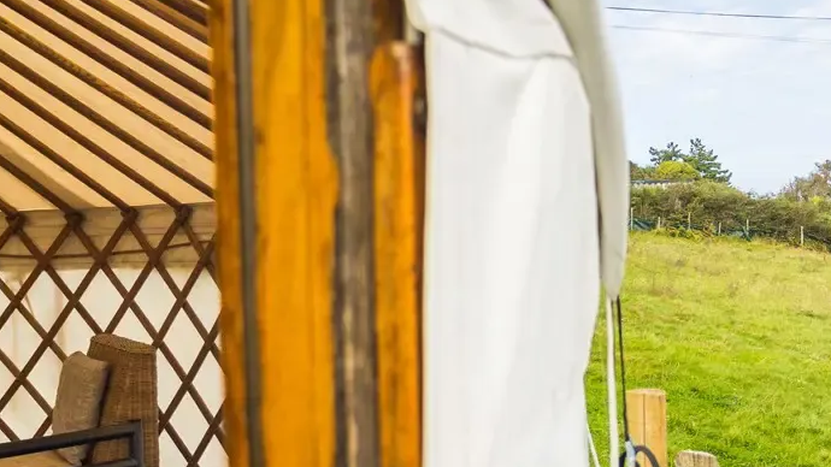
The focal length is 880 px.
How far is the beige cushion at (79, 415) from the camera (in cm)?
299.6
